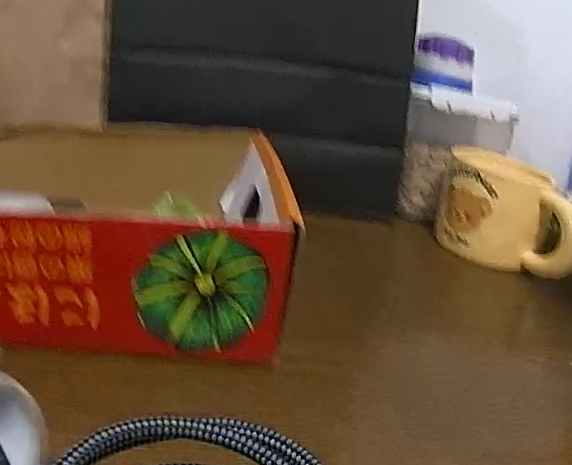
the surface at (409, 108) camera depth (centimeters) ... 52.8
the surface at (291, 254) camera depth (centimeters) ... 26.4
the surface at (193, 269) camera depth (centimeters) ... 26.0
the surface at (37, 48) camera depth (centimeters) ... 51.8
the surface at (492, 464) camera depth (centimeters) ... 23.7
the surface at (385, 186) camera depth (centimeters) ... 53.3
